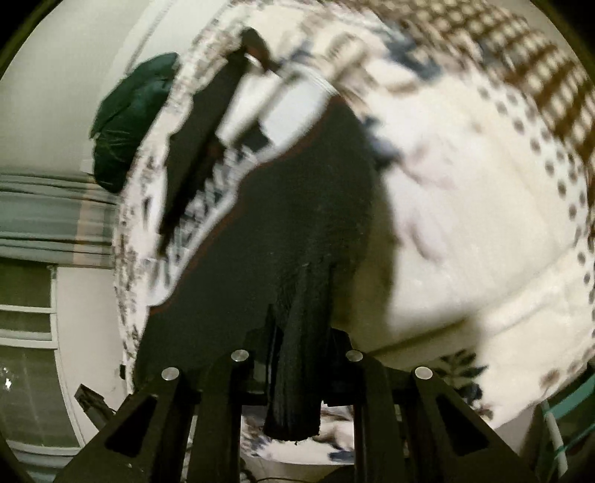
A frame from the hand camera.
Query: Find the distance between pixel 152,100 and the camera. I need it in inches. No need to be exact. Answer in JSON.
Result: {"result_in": 27}
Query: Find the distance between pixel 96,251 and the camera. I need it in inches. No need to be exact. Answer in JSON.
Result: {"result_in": 45}
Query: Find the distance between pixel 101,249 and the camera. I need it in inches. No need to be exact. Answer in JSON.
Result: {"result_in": 47}
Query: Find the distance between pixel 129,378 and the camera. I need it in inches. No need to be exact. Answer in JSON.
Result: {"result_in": 25}
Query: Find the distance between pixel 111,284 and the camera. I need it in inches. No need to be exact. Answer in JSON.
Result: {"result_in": 47}
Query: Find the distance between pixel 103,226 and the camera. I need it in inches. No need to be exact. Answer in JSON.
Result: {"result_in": 50}
